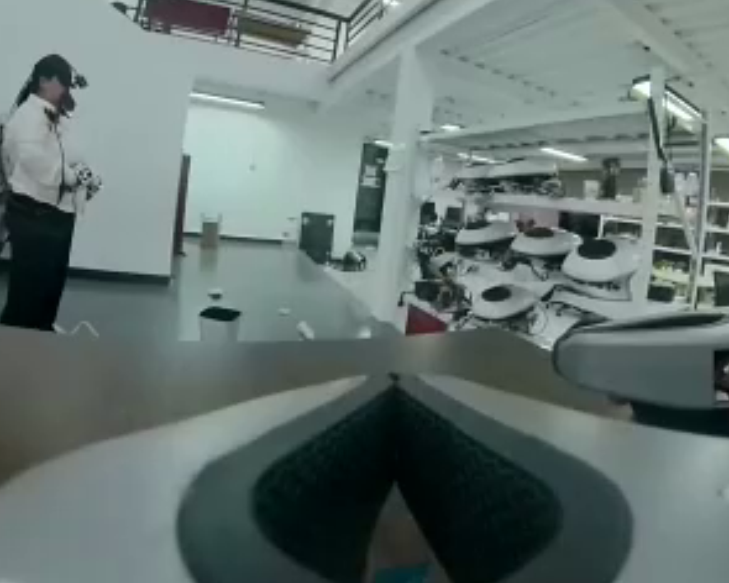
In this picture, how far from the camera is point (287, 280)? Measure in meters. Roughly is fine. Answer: 4.21 m
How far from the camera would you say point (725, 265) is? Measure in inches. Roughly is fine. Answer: 171 in
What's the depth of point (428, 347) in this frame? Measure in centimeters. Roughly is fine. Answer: 83 cm
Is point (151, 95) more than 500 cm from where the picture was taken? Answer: No
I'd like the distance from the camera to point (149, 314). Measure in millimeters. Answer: 2629 mm
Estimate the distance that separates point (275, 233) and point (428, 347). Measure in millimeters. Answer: 5379 mm
